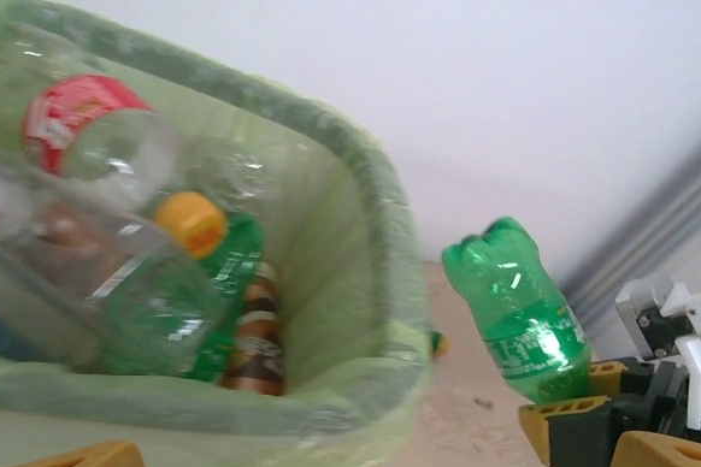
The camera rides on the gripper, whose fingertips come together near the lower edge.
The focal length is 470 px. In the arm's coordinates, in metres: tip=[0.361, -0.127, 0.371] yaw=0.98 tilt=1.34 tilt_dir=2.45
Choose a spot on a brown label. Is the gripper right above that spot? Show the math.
Brown label: pixel (257, 346)
Going straight down, the gripper lands: below the image
Offset right in the image: about -0.009 m
Offset up in the image: about 0.157 m
Image right, in the arm's axes = (cos(yaw), sin(yaw)) = (cos(0.98), sin(0.98)) = (0.557, 0.830)
Image up, in the arm's axes = (-sin(yaw), cos(yaw)) = (-0.830, 0.557)
Move = offset right * image right + offset up * image up = -0.009 * (0.557, 0.830) + 0.157 * (-0.830, 0.557) = (-0.135, 0.080) m
New position = tip + move = (0.361, -0.127) + (-0.135, 0.080) = (0.226, -0.047) m
Distance to move = sqrt((-0.135)^2 + 0.080^2) = 0.157 m
Lined up (within 0.02 m)? 0.157 >= 0.02, so no
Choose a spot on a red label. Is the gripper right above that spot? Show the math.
Red label: pixel (81, 116)
Going straight down, the gripper lands: below the image
Offset right in the image: about -0.123 m
Offset up in the image: about 0.157 m
Image right, in the arm's axes = (cos(yaw), sin(yaw)) = (cos(0.98), sin(0.98)) = (0.557, 0.830)
Image up, in the arm's axes = (-sin(yaw), cos(yaw)) = (-0.830, 0.557)
Move = offset right * image right + offset up * image up = -0.123 * (0.557, 0.830) + 0.157 * (-0.830, 0.557) = (-0.199, -0.015) m
New position = tip + move = (0.361, -0.127) + (-0.199, -0.015) = (0.162, -0.142) m
Distance to move = sqrt((-0.199)^2 + (-0.015)^2) = 0.200 m
Lined up (within 0.02 m)? 0.200 >= 0.02, so no
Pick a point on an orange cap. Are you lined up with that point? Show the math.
Orange cap: pixel (189, 224)
Going straight down, the gripper lands: below the image
Offset right in the image: about -0.062 m
Offset up in the image: about 0.125 m
Image right, in the arm's axes = (cos(yaw), sin(yaw)) = (cos(0.98), sin(0.98)) = (0.557, 0.830)
Image up, in the arm's axes = (-sin(yaw), cos(yaw)) = (-0.830, 0.557)
Move = offset right * image right + offset up * image up = -0.062 * (0.557, 0.830) + 0.125 * (-0.830, 0.557) = (-0.138, 0.018) m
New position = tip + move = (0.361, -0.127) + (-0.138, 0.018) = (0.223, -0.109) m
Distance to move = sqrt((-0.138)^2 + 0.018^2) = 0.139 m
Lined up (within 0.02 m)? 0.139 >= 0.02, so no
